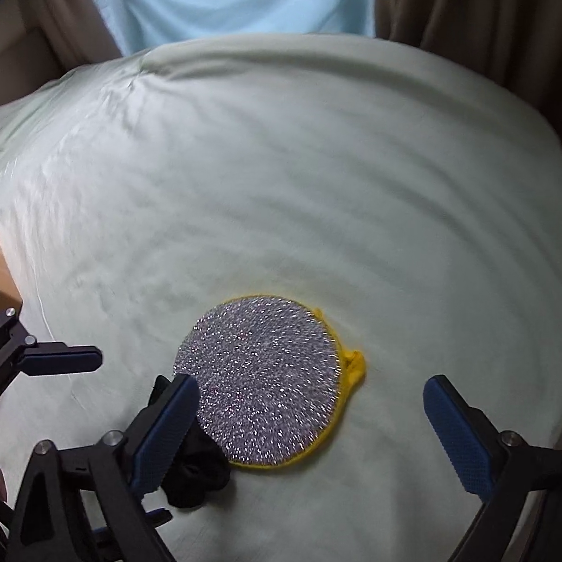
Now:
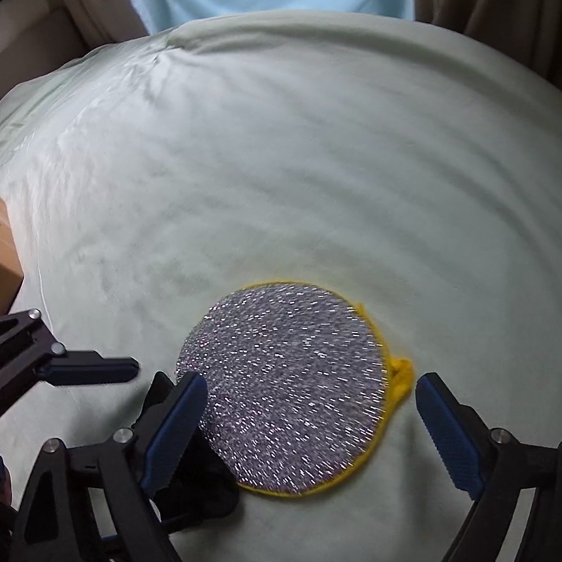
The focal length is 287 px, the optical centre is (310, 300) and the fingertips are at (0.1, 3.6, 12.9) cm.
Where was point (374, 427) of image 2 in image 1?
[332, 405]
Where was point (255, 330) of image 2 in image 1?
[235, 336]
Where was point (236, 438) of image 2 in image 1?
[225, 422]
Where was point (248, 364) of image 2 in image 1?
[231, 363]
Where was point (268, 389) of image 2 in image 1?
[248, 381]
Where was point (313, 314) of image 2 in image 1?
[279, 320]
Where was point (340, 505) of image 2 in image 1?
[315, 476]
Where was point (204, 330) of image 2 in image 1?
[194, 339]
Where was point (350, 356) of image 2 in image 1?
[309, 350]
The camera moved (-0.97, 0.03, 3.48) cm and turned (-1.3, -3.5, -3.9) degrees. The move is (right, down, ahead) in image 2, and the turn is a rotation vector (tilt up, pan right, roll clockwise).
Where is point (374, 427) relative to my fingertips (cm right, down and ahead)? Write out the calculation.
Match in image 1: (332, 405)
Lens distortion: too large to triangulate
Depth by eye ≈ 11.1 cm
Right of the camera ≈ 2.7 cm
Down from the camera ≈ 5.4 cm
From the fingertips = (right, down, depth) − fingertips = (2.7, 5.4, 11.1) − (0.1, 3.6, 12.9) = (2.6, 1.8, -1.8) cm
Would closing now pinch that exact spot? maybe
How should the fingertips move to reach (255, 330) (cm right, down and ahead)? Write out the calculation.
Match in image 1: (235, 336)
Lens distortion: small
Without the rotation = (235, 336) rotated by (1.3, 3.5, 3.9) degrees = (252, 324)
Shift in y = 324 − 330 = -6 px, too small to triangulate
Depth by eye ≈ 13.4 cm
Right of the camera = (x − centre x) × depth / focal length = (255 − 310) × 13.4 / 287 = -2.6 cm
Down from the camera = (y − centre y) × depth / focal length = (330 − 300) × 13.4 / 287 = 1.4 cm
From the fingertips = (right, down, depth) − fingertips = (-2.6, 1.4, 13.4) − (0.1, 3.6, 12.9) = (-2.7, -2.2, 0.5) cm
Would closing now pinch that exact spot? no
